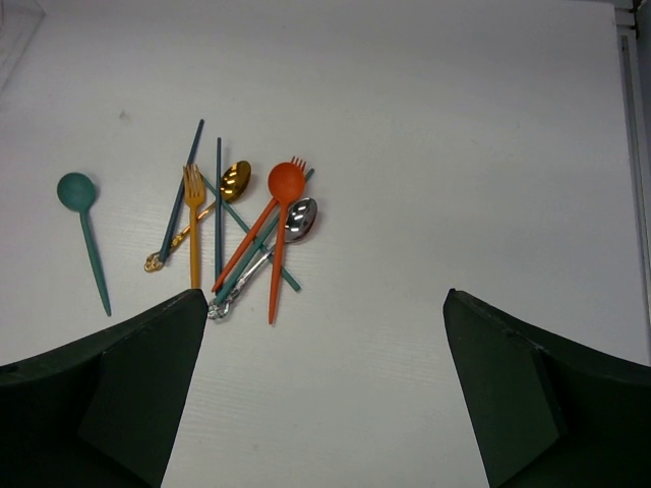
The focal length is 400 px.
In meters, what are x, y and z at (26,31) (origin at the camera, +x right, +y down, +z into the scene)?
(-0.416, -0.298, 0.558)

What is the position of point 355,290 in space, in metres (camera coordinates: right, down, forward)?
(0.035, 0.050, 0.422)

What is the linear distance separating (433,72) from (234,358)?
418mm

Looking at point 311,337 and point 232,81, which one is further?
point 232,81

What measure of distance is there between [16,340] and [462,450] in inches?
18.34

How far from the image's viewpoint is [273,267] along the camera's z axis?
1.390 feet

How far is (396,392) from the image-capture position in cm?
38.9

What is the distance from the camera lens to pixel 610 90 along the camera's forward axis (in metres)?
0.489

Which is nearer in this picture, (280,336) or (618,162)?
(280,336)

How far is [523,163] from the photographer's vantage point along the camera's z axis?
46.2 cm

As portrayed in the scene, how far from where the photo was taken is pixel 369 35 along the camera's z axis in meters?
0.530

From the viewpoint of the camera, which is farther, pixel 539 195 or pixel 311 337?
pixel 539 195

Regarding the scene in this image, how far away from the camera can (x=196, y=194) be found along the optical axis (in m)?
0.460

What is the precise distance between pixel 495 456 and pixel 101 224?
471 mm

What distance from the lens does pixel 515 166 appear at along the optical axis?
0.461 m

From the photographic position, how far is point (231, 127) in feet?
1.616

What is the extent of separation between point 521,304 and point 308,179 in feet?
0.872
